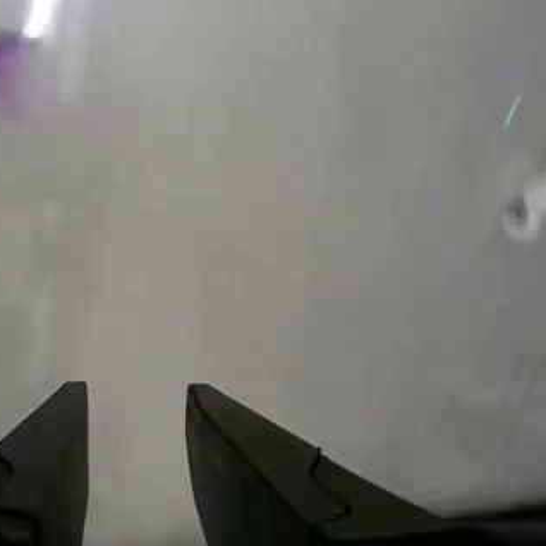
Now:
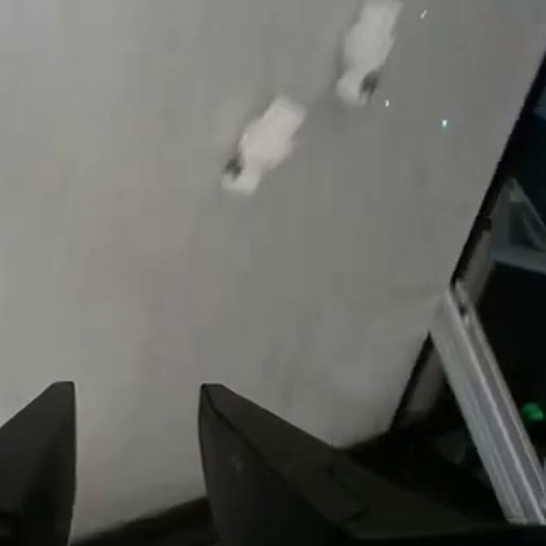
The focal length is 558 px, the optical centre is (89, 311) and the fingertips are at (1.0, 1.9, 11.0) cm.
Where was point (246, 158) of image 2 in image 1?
[528, 205]
